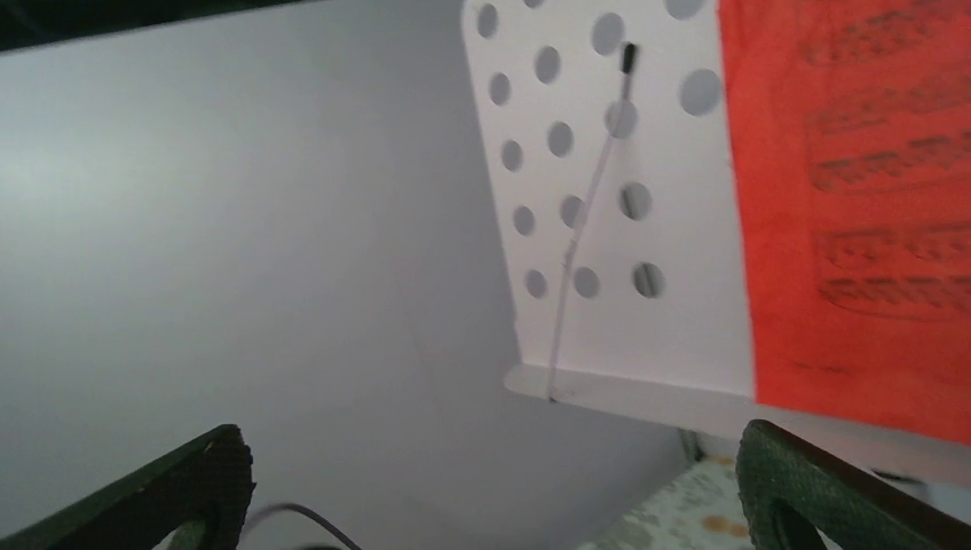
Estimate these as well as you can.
Q: What direction, left or right, puts the gripper in line with the red sheet @ (847,69)?
A: right
Q: In the direction the gripper is pointing, how far off is the red sheet @ (847,69), in centimeters? A rough figure will do.
A: 11
